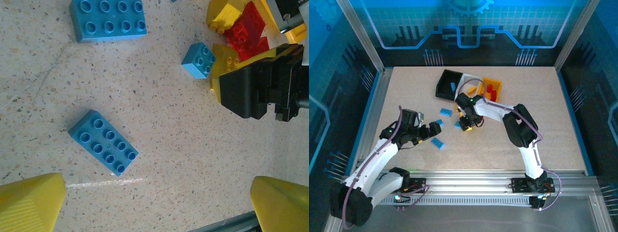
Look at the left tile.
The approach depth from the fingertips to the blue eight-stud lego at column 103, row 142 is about 8 centimetres.
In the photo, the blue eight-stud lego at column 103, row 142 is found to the left of the gripper.
